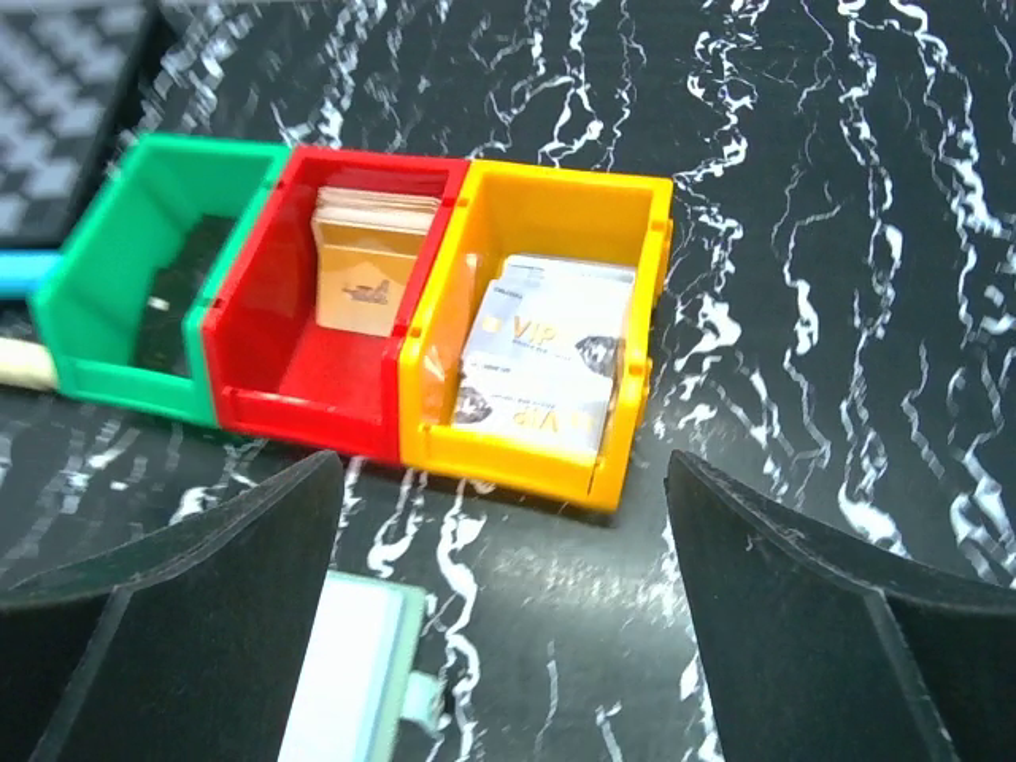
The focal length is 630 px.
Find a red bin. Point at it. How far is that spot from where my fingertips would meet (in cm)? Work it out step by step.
Where the fingertips would meet: at (502, 470), depth ≈ 14.9 cm
Red bin: at (294, 380), depth ≈ 41.0 cm
Forward = object depth − fingertip depth = 41.0 − 14.9 = 26.1 cm
Right of the fingertips ≈ -14.0 cm
Down from the fingertips ≈ -2.4 cm
Distance = √(forward² + right² + down²) = √(26.1² + (-14.0)² + (-2.4)²) = 29.7 cm
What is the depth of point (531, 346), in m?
0.369
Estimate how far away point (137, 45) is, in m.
0.589
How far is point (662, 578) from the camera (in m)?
0.328
